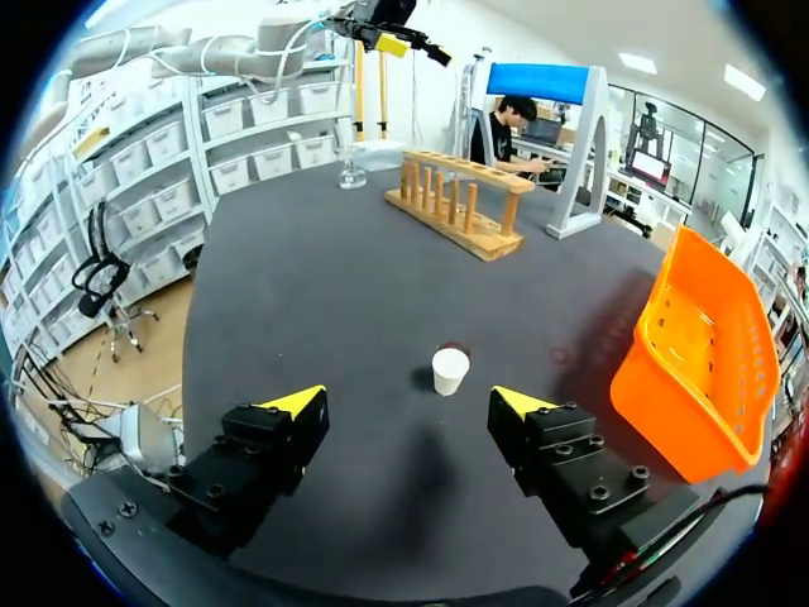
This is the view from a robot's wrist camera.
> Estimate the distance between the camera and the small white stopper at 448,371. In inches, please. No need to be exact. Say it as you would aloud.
Six inches
